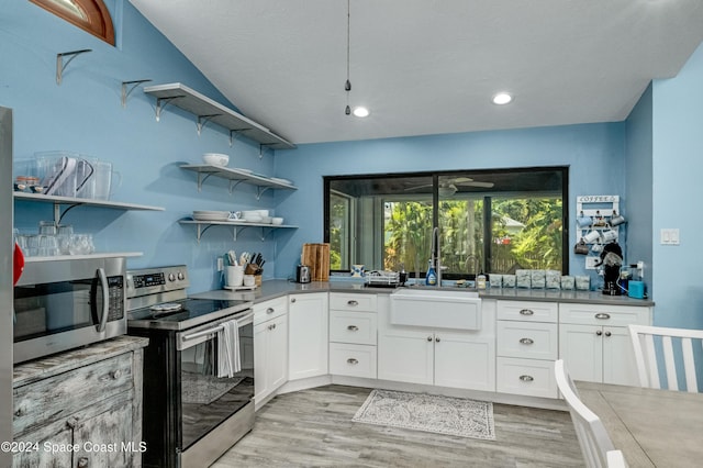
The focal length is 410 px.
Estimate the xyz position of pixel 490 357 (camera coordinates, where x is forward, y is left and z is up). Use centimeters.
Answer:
(327, -111, -98)

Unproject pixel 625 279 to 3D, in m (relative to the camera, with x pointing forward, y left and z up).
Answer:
(3.27, -2.18, -0.36)

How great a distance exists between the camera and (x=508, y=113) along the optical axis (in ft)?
11.7

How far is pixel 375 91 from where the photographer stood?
3377 millimetres

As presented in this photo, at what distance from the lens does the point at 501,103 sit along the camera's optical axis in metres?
3.42

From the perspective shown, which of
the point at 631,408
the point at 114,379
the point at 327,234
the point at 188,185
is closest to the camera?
the point at 631,408

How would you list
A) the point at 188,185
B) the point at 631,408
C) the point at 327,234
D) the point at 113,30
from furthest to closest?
the point at 327,234
the point at 188,185
the point at 113,30
the point at 631,408

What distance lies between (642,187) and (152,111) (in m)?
3.60

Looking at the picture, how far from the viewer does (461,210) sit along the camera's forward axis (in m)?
4.08

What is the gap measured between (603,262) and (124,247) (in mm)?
3626

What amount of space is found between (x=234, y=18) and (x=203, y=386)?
2.27 m

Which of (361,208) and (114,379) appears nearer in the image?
(114,379)

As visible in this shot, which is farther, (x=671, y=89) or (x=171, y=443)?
(x=671, y=89)

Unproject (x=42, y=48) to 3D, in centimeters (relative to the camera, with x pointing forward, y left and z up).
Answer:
(205, 154, 92)

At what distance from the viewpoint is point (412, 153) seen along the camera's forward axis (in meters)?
4.10

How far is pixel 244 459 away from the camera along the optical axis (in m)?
2.43

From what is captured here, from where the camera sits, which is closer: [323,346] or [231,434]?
[231,434]

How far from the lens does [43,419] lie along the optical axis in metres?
1.48

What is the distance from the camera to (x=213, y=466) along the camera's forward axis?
236cm

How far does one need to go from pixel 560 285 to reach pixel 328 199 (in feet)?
7.76

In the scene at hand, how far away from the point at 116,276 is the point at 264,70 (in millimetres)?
1978

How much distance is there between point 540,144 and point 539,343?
5.81 feet

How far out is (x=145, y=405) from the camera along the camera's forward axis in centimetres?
214
